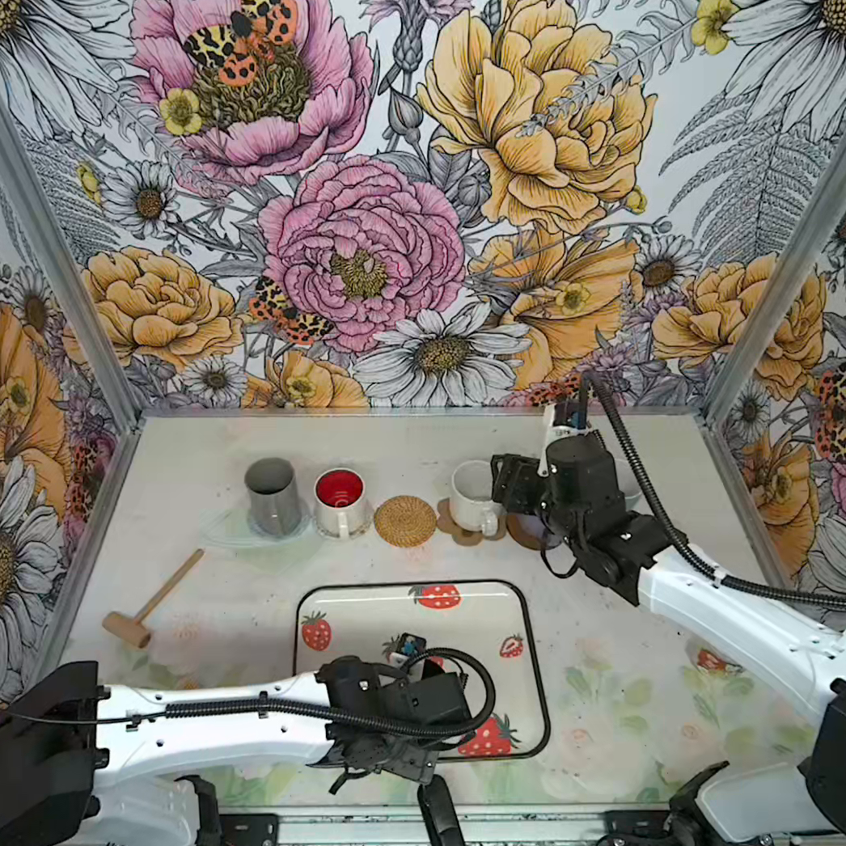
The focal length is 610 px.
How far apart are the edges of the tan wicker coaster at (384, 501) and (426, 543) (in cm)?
10.8
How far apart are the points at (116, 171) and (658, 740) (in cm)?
113.0
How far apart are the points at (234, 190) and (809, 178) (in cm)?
87.8
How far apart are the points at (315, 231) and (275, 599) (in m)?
0.598
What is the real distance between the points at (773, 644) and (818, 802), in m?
0.126
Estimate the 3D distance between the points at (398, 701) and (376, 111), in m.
0.775
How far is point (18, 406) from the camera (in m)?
0.925
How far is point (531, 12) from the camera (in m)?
0.783
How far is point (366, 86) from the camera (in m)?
0.842
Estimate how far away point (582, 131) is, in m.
0.890
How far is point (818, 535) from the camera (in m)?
0.985
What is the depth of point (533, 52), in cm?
81.5
